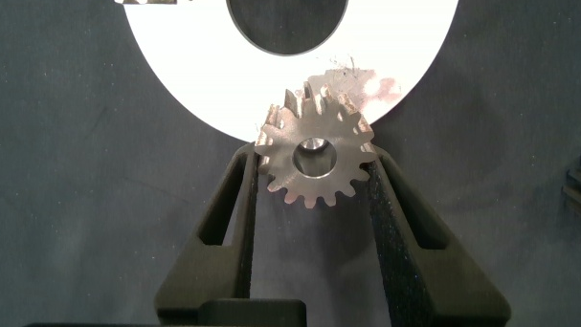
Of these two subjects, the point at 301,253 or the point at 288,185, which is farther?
the point at 301,253

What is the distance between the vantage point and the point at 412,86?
140 millimetres

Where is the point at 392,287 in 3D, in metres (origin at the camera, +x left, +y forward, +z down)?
(-0.030, 0.090, 0.036)

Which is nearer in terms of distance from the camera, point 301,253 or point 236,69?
point 236,69

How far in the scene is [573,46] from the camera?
0.143 meters

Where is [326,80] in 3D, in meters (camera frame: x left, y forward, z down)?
(-0.016, 0.141, -0.037)

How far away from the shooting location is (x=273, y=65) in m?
0.139

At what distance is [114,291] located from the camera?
213 millimetres

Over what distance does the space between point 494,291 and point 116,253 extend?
0.679 ft

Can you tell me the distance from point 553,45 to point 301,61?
115 mm

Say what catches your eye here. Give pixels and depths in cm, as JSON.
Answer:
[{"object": "small thick silver blunt-toothed gear", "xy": [315, 154], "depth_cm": 12.2}, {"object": "white round plate", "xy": [189, 58], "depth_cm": 13.8}]

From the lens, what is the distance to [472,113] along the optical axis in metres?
0.156

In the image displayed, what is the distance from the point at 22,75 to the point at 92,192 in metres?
0.070

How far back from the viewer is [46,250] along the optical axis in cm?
19.9

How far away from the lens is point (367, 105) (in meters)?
0.144

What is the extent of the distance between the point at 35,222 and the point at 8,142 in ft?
0.176

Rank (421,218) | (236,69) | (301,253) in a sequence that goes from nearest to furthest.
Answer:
(421,218) < (236,69) < (301,253)

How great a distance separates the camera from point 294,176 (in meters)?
0.112
